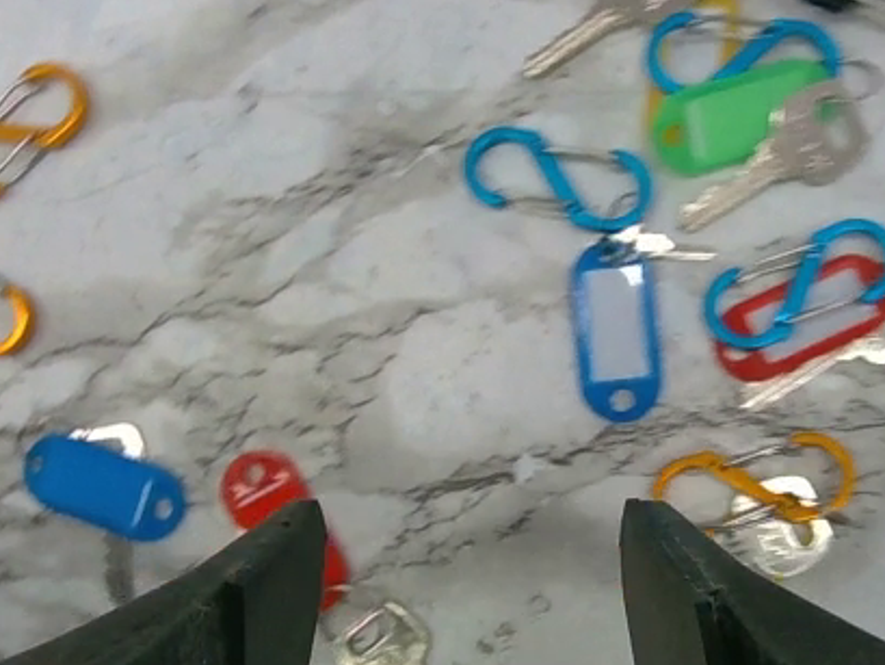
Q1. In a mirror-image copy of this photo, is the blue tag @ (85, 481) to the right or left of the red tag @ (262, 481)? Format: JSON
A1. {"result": "right"}

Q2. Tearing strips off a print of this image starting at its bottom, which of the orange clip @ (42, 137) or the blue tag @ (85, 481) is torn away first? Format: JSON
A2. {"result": "the blue tag"}

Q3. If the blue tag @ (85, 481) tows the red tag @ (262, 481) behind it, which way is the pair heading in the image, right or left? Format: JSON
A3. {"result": "left"}

